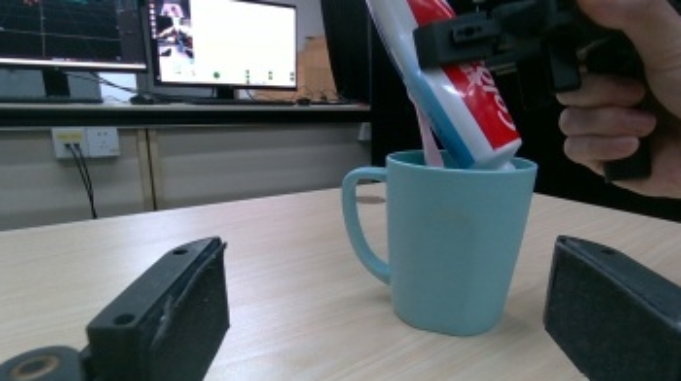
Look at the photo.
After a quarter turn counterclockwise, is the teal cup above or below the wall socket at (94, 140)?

Above.

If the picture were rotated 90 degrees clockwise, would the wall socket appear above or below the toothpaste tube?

Above.

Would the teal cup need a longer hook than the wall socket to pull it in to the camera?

No.

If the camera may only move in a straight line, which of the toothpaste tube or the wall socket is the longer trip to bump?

The wall socket.

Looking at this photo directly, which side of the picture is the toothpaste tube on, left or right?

Right.

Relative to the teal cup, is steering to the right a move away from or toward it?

Toward.

